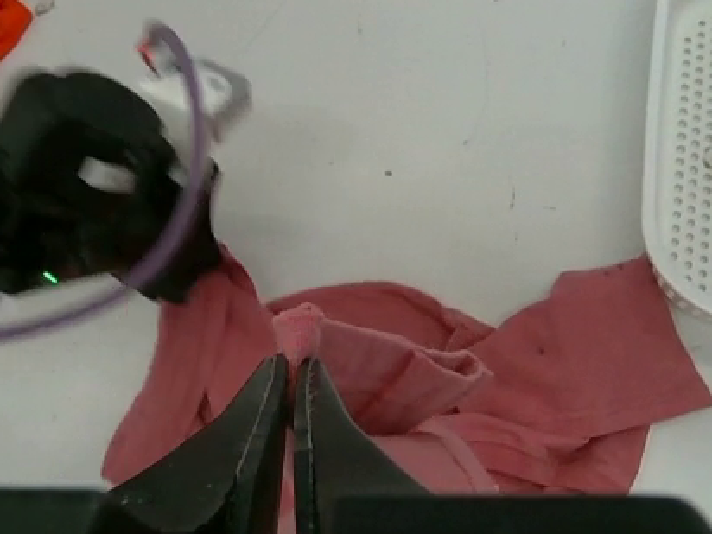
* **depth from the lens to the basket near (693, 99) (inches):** 23
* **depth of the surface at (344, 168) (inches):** 25
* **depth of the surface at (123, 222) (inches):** 14
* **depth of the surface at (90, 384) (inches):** 24
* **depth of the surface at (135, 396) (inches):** 23
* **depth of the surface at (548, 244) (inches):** 23
